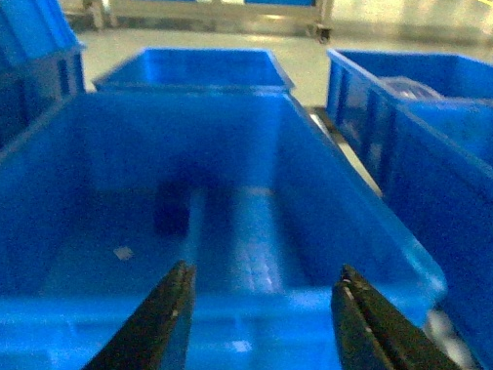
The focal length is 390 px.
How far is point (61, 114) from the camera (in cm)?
48.8
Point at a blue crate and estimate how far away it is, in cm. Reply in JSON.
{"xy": [172, 69], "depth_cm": 98.3}
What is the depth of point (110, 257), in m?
0.48
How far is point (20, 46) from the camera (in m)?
0.70
